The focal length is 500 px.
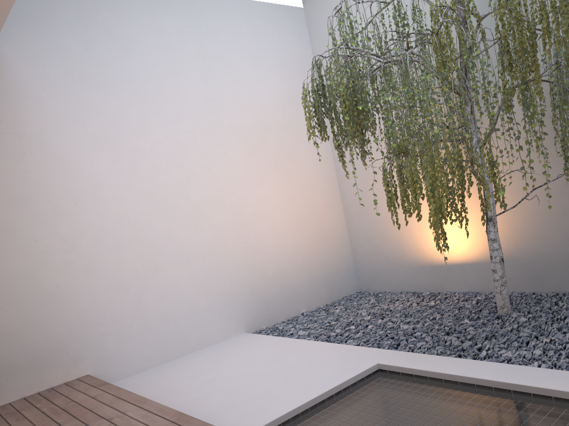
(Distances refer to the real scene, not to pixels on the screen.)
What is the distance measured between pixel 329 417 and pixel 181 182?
2852 millimetres

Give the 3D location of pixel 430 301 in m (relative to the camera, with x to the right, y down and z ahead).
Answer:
(1.36, 0.83, 4.57)

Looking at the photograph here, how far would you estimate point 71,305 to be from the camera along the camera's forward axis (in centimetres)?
434

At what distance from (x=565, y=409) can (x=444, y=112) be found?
271cm

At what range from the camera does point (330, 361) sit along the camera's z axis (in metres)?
3.46

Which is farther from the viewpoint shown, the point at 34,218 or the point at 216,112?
the point at 216,112

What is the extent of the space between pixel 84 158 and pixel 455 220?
10.0ft

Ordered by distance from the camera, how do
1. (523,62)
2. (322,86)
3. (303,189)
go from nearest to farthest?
1. (523,62)
2. (322,86)
3. (303,189)

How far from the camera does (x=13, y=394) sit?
4088 mm

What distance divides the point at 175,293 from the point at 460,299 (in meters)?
2.51

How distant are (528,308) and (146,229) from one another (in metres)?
3.25

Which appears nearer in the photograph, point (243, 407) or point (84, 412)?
point (243, 407)

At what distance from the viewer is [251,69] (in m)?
5.40

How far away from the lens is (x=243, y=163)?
523 centimetres

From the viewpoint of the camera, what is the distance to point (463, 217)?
281 cm

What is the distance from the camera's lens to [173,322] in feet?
15.5

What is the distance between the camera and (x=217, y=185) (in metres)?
5.07

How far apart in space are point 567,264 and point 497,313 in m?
0.72

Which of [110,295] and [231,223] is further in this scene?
[231,223]

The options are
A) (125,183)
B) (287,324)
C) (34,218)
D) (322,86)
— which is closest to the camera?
(322,86)

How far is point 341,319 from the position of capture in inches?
185

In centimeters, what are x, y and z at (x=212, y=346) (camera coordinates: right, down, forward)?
(-62, 122, 482)

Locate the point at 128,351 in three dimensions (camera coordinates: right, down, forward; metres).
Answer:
(-1.22, 1.14, 4.50)
